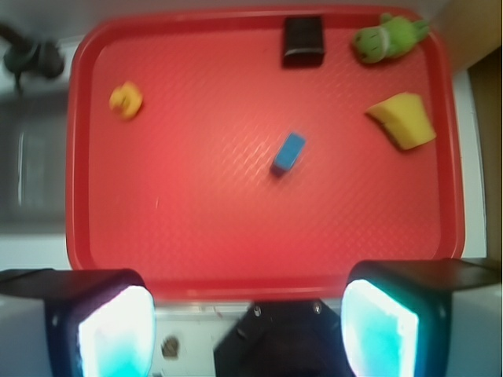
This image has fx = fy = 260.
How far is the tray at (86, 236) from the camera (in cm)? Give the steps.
Actual size ~ 41.9 cm
Edge pixels: (66, 160), (458, 147)
Apparent size = sqrt((458 - 66)**2 + (160 - 147)**2) = 392 px
Depth = focal length * actual size / apparent size = 260 * 41.9 / 392 = 27.8 cm
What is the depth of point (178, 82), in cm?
28.0
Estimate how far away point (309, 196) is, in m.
0.271
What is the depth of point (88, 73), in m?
0.287
